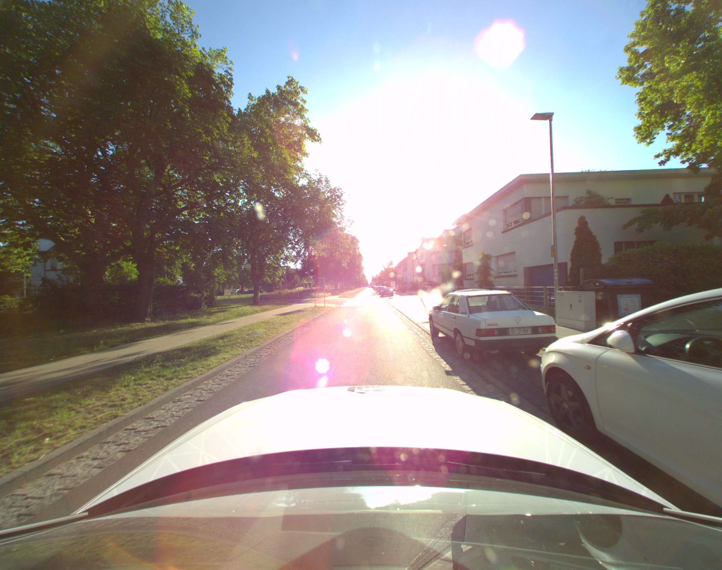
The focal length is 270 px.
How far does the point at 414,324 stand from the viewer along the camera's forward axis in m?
11.1

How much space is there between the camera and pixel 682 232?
42.3 feet

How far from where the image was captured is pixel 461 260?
31932 mm

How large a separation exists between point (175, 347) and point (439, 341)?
6.82 metres

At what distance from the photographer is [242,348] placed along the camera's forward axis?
6.77 metres

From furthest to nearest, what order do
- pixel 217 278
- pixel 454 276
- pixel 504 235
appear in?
1. pixel 217 278
2. pixel 454 276
3. pixel 504 235

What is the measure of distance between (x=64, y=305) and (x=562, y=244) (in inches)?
808

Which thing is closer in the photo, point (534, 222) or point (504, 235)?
point (534, 222)

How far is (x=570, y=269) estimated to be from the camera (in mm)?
9415

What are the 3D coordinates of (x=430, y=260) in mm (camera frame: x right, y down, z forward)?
(9832, -3488, 41327)

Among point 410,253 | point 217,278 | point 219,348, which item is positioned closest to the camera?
point 219,348

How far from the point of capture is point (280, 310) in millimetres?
17323

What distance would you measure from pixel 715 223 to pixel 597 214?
376 centimetres

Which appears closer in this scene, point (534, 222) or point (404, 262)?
point (534, 222)

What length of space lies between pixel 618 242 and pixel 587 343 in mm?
14845

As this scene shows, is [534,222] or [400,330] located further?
[534,222]

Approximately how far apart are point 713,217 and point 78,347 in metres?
19.1

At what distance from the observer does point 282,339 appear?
8436 mm

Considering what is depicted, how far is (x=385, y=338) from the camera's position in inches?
310

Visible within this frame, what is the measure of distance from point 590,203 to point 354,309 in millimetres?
14083

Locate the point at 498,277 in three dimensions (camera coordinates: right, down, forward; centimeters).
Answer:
(971, -43, 1984)

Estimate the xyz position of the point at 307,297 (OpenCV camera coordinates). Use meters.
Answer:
(-8.00, 1.93, 36.77)

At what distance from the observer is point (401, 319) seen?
41.5 ft
